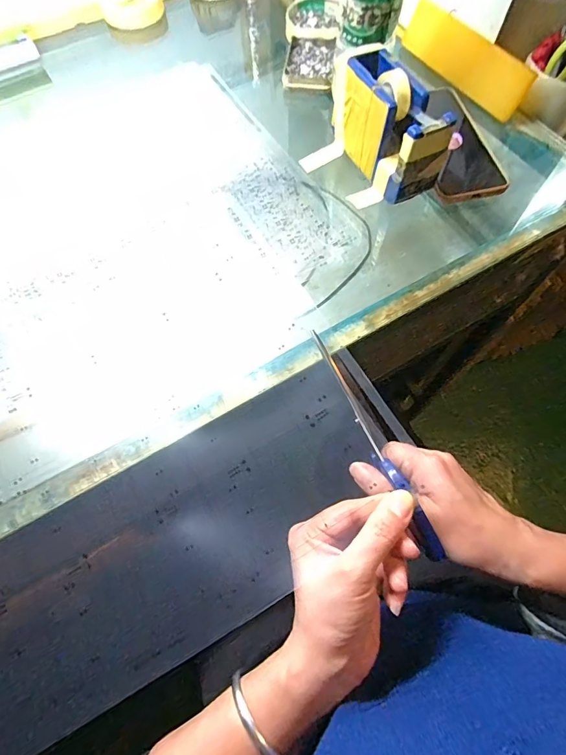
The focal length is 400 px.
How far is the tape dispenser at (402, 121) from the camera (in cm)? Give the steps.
Edge pixels: (380, 47), (380, 202)
Actual size ≈ 15.2 cm
Apparent size = 202 - 47 = 155 px
Depth = focal length × actual size / apparent size = 400 × 15.2 / 155 = 39.2 cm
